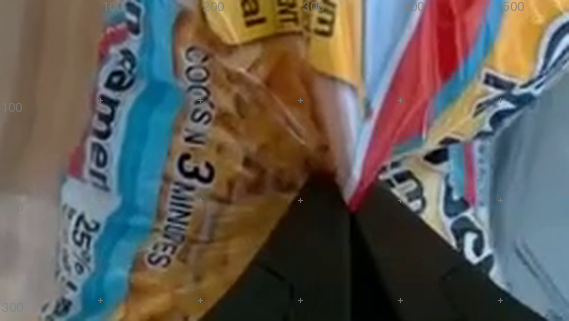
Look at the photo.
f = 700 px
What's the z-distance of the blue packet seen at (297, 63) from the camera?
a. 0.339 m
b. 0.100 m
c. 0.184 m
b
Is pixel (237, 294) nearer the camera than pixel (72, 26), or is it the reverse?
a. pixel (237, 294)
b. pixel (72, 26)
a
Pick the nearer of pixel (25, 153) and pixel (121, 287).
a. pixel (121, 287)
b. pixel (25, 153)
a
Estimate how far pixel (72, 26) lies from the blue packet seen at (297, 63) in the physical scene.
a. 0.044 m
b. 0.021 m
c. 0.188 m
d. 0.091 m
d
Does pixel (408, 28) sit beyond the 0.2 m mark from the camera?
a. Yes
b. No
b
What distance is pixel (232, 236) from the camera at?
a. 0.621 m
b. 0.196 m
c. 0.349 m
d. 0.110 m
d
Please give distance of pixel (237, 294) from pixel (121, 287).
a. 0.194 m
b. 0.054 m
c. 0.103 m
b
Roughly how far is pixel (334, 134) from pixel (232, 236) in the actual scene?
0.025 m
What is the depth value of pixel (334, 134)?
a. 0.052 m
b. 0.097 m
b
